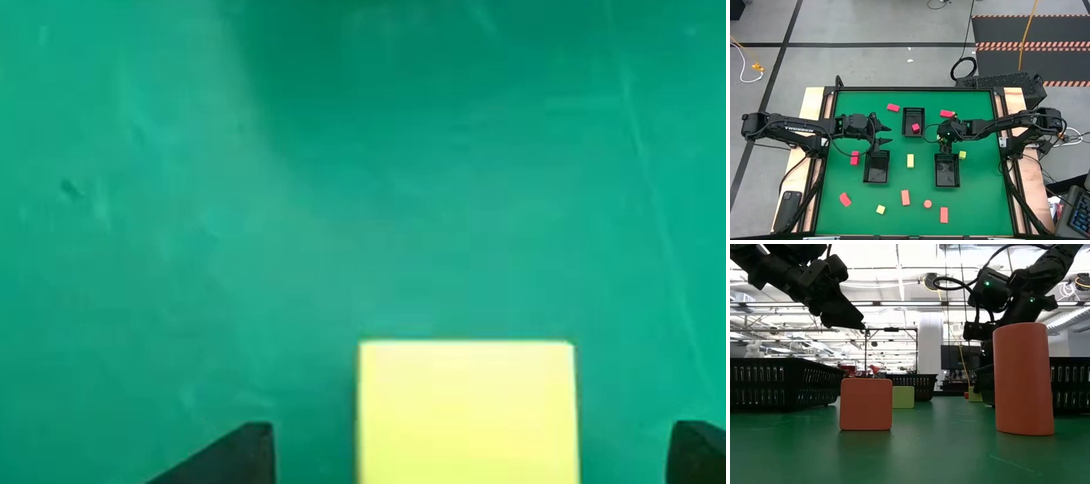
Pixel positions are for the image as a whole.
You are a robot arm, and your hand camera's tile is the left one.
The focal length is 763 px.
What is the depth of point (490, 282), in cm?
12.9
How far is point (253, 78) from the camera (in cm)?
13.2
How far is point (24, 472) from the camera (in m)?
0.114
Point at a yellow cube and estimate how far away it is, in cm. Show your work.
Location: (469, 456)
Edges: (358, 459), (579, 459)
Span in pixels = 579 - 358 = 221 px
Real span: about 3.2 cm
Depth = focal length * real span / span in pixels = 763 * 3.2 / 221 = 11.0 cm
